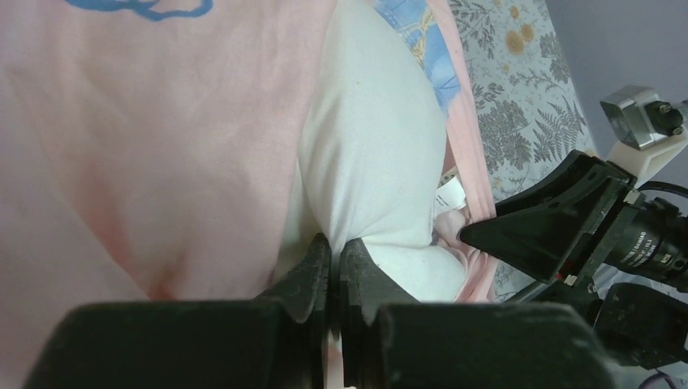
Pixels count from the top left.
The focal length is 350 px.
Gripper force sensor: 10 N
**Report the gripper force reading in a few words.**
10 N

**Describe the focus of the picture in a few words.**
Somewhat soft and blurry.

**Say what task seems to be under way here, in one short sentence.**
A pillow seems to be being put into or taken out of a pillowcase.

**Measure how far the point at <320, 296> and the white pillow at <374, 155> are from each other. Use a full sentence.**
The real-world distance between the point at <320, 296> and the white pillow at <374, 155> is approximately 0.094 m.

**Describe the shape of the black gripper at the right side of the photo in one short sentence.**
It is angular and tapers to a narrow tip.

